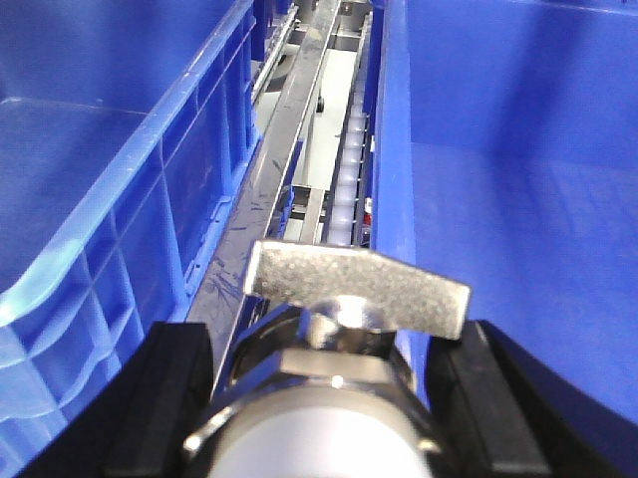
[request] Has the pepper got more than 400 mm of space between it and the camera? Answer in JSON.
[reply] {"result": null}
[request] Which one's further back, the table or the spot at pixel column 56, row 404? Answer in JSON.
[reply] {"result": null}
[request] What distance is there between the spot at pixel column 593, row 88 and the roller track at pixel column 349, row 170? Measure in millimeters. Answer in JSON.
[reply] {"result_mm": 254}
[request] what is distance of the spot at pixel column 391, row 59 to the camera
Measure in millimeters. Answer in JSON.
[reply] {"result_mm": 329}
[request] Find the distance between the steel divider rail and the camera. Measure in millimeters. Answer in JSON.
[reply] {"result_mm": 533}
